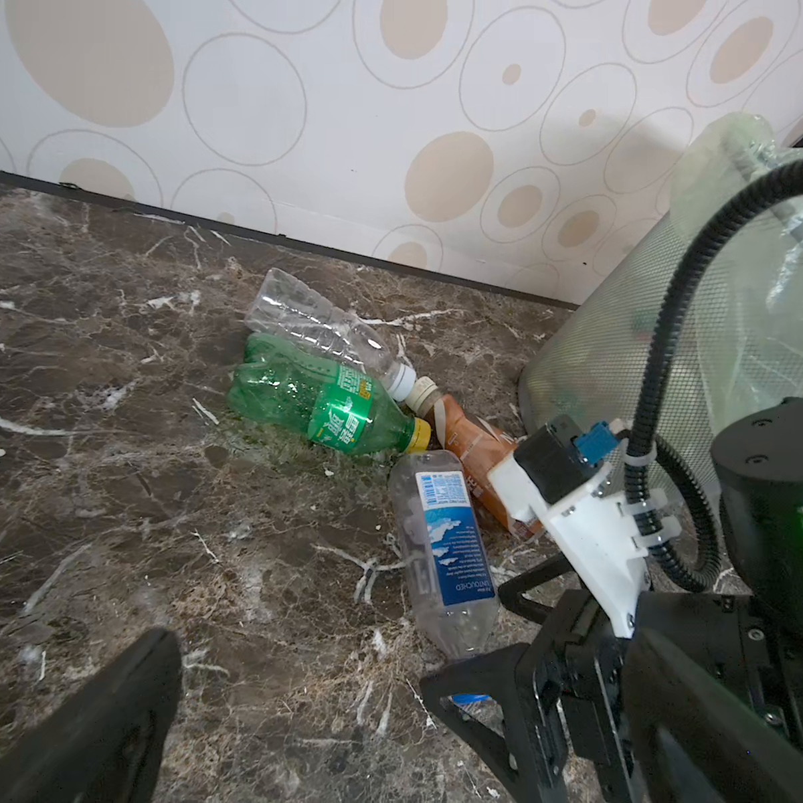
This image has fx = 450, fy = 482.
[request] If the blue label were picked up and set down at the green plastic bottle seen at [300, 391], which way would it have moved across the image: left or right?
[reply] Left.
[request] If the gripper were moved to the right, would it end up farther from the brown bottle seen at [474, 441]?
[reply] No.
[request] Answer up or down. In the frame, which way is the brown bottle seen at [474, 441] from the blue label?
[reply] Up.
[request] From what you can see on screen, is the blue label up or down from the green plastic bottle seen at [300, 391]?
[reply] Down.
